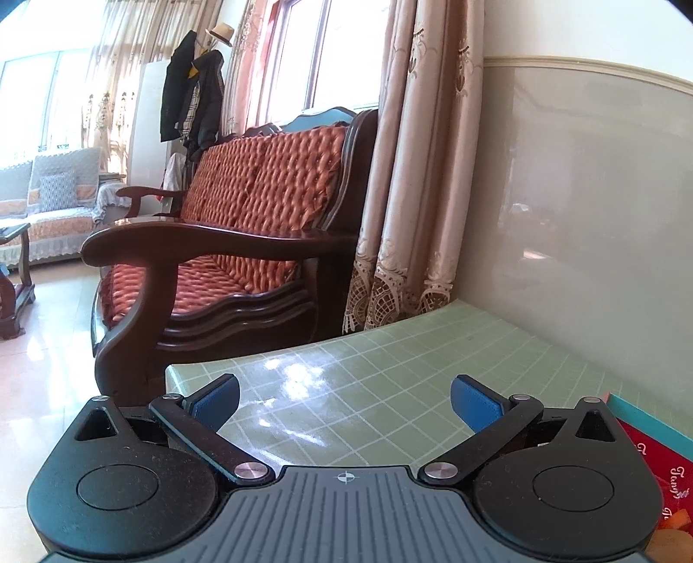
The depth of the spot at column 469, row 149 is 54.4 centimetres.
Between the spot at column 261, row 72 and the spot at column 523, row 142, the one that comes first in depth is the spot at column 523, row 142.
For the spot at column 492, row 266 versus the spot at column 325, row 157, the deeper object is the spot at column 325, row 157.
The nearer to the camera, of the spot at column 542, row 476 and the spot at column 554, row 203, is the spot at column 542, row 476.
